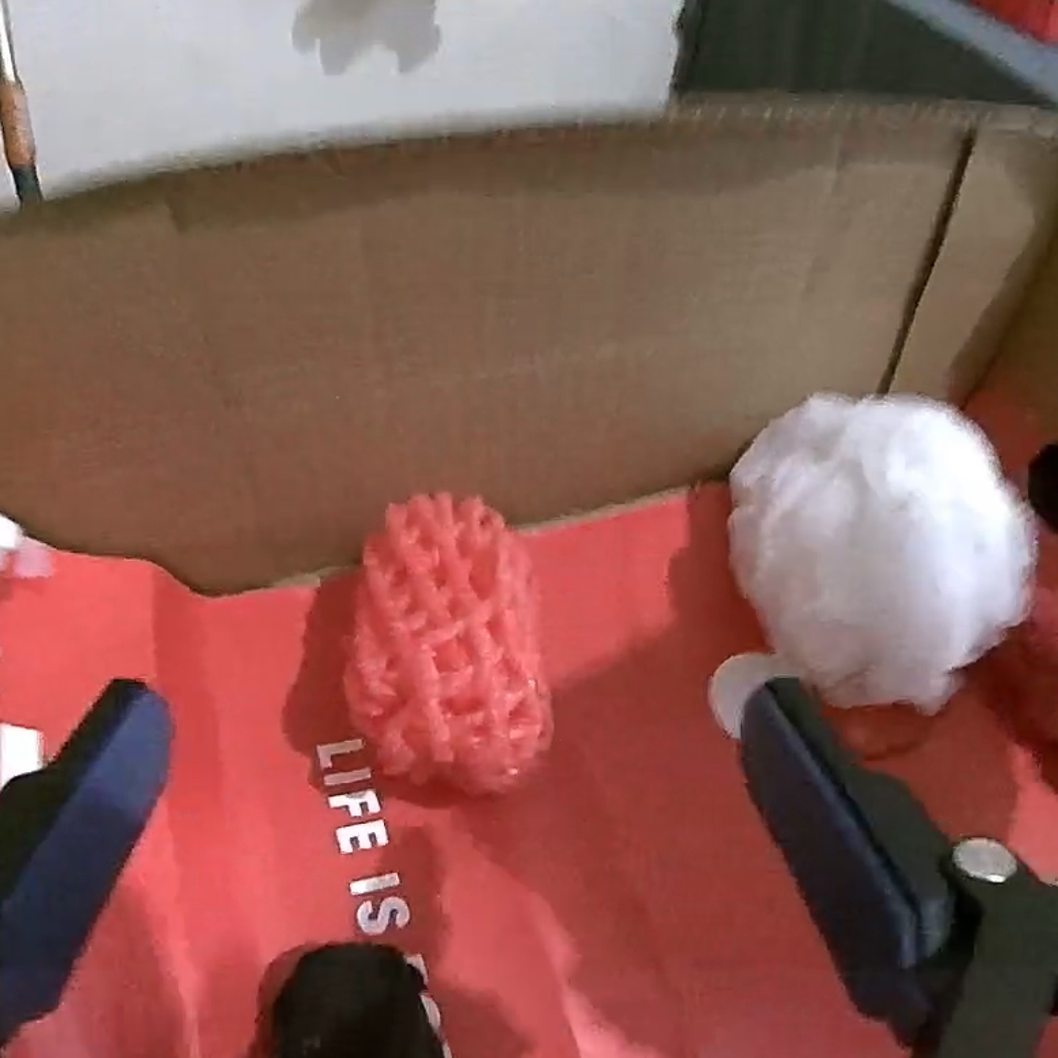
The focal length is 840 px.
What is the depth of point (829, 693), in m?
0.21
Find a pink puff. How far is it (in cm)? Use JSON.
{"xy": [447, 689], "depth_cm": 16.9}
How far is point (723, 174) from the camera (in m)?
0.18
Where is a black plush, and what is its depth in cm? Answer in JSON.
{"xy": [356, 1046], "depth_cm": 13.6}
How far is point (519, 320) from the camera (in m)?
0.20
